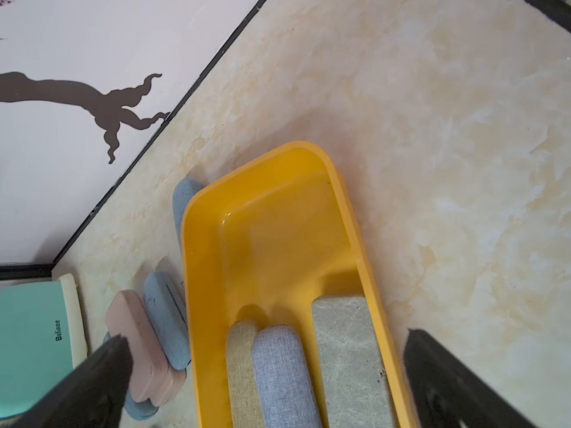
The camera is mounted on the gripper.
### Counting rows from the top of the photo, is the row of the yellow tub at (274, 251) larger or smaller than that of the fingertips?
smaller

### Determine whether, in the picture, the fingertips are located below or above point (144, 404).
above

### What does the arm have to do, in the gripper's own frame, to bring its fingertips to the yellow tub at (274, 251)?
right by 0.4 centimeters, down by 17.2 centimeters, forward by 27.0 centimeters

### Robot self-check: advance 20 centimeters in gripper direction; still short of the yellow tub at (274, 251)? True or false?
true

